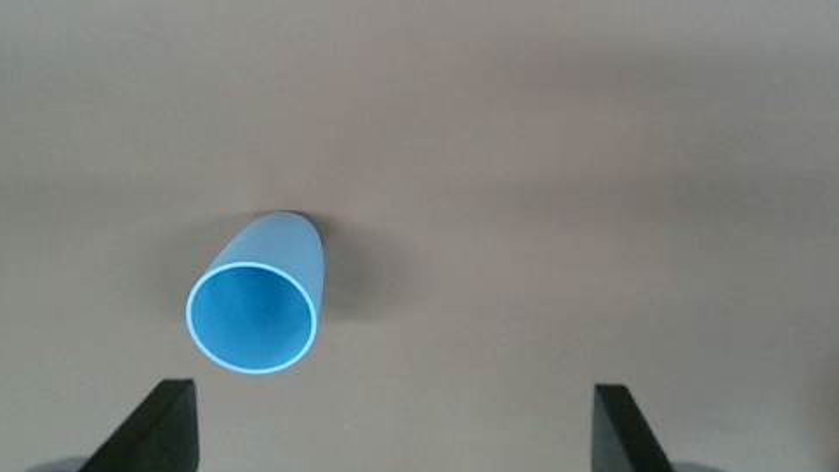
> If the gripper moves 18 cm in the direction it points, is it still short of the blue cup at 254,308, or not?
yes
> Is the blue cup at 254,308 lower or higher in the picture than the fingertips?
higher
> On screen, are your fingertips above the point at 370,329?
no
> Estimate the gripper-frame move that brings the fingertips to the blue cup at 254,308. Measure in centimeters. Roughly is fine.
12 cm left, 8 cm down and 30 cm forward
